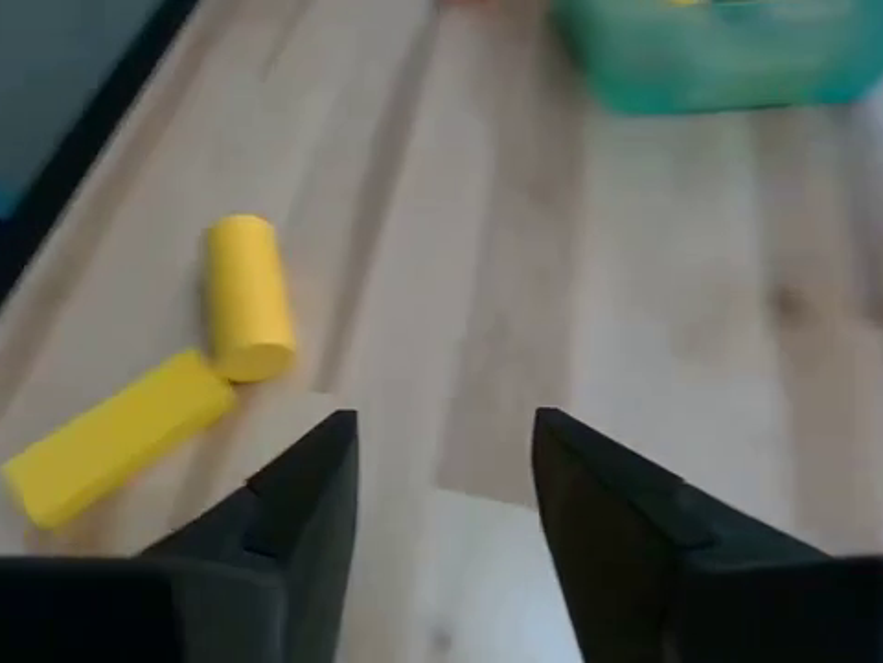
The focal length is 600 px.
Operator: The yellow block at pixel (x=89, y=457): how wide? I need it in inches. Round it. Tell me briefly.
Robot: 1 in
